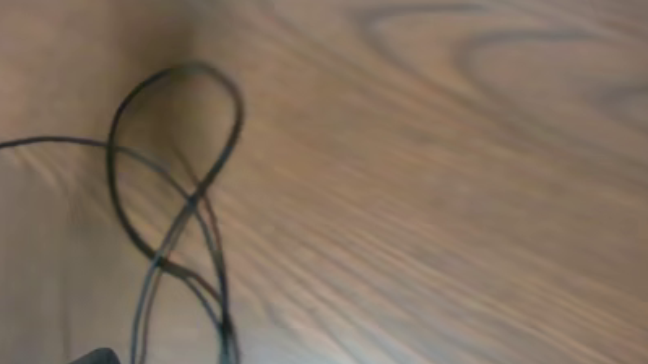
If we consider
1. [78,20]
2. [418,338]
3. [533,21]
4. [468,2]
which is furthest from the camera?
[78,20]

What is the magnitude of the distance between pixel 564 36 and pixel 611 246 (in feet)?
0.507

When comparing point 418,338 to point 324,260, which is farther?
point 324,260

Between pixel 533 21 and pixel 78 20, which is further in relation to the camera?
pixel 78 20

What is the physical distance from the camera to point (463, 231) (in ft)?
1.185

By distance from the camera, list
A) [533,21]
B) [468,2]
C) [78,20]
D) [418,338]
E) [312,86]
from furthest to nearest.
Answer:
[78,20], [312,86], [468,2], [533,21], [418,338]

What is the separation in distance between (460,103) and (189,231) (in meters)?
0.243

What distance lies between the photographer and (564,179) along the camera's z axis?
0.344 m

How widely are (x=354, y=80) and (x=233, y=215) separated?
14.7 centimetres

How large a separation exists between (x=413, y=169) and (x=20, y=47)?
45.7cm

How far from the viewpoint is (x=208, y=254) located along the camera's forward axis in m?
0.436

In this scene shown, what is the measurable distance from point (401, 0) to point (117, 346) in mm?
367

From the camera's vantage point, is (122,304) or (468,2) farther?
(122,304)

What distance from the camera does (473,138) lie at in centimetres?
37.6

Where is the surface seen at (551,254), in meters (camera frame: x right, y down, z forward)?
(0.151, 0.048, 0.335)

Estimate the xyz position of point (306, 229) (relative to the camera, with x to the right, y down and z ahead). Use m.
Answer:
(-0.013, 0.037, 0.408)

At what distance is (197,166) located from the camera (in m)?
0.463

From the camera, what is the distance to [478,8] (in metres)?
0.401

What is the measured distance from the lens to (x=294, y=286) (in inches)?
15.73

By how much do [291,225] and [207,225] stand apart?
77 millimetres

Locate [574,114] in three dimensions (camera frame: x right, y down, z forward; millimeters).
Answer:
(174, -47, 352)

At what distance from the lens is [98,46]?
1.796 feet

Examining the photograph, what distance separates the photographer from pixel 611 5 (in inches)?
14.22
